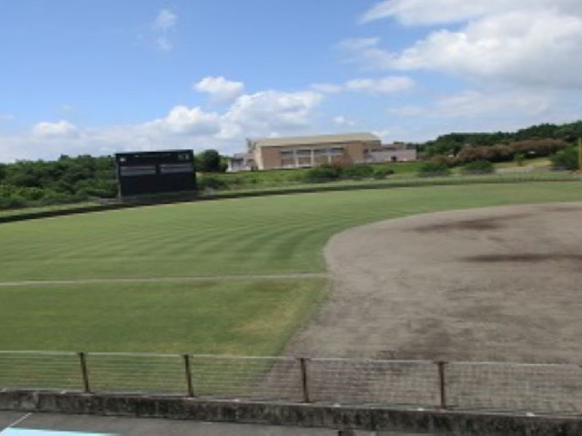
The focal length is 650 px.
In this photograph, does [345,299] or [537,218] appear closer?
[345,299]

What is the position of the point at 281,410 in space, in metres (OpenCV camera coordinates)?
(-0.16, 3.03, 10.19)

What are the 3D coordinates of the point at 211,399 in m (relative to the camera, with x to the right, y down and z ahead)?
(-1.29, 2.96, 10.50)

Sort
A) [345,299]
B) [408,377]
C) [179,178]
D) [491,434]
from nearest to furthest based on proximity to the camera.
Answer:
1. [491,434]
2. [408,377]
3. [345,299]
4. [179,178]

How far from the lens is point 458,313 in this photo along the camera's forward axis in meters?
16.3

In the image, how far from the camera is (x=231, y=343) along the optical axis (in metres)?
14.6

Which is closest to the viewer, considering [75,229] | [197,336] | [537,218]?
[197,336]

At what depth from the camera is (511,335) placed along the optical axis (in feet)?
46.9

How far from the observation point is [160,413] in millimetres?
10710

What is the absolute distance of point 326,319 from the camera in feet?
54.4

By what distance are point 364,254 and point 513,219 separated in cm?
1293

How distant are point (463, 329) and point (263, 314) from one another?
5.25 meters

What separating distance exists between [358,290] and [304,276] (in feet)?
9.99

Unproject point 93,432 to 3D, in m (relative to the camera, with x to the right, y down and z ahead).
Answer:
(-3.15, 3.43, 10.22)

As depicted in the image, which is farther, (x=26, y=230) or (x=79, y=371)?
(x=26, y=230)

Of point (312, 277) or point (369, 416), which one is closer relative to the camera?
point (369, 416)

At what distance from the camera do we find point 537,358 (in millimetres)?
12711

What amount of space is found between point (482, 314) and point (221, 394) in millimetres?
7795

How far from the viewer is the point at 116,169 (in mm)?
66752

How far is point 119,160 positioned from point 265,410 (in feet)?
196

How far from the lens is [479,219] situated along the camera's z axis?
3711cm

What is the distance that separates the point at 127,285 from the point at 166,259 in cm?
585

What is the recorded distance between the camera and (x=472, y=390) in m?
10.8
